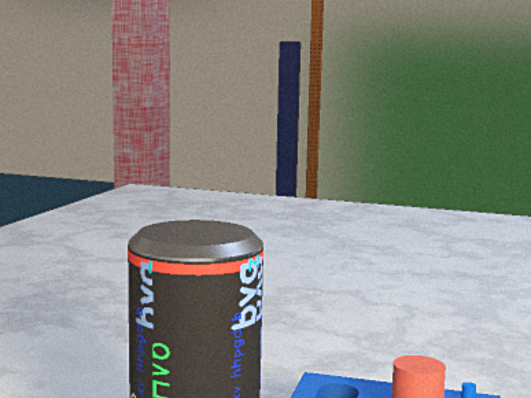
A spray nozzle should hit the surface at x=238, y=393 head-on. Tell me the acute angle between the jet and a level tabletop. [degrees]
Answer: 0°
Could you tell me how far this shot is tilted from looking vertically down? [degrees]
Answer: 79°
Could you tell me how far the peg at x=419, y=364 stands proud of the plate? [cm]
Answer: 3.1 cm
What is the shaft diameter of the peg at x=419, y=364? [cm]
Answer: 2.4 cm
